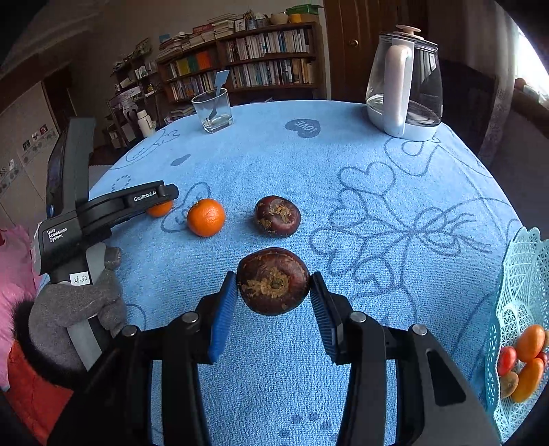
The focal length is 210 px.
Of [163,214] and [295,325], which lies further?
[163,214]

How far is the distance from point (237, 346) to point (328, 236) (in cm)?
12.2

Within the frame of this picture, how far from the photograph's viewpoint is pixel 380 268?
0.158 meters

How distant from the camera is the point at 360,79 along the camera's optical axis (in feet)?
4.257

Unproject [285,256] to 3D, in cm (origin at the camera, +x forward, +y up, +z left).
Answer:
(11.9, -1.8, -0.8)

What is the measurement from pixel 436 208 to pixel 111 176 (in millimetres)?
544

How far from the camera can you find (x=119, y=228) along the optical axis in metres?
0.235

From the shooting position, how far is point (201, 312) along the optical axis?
0.081m

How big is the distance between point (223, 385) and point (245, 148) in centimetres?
30.2

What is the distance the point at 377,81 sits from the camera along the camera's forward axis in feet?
0.957

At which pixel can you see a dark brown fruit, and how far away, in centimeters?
[273,281], 11.1 centimeters

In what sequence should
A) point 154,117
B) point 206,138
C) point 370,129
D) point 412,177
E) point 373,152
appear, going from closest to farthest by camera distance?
point 412,177 → point 373,152 → point 370,129 → point 206,138 → point 154,117

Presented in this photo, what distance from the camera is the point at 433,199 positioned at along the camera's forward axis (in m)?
0.193

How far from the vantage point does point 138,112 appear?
54.77 inches

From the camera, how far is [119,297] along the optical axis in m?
0.137

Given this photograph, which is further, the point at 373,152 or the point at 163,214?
the point at 373,152

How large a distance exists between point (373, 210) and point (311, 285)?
0.416 ft

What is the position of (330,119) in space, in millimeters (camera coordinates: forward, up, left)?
(344, 193, -107)

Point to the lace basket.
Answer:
(515,292)
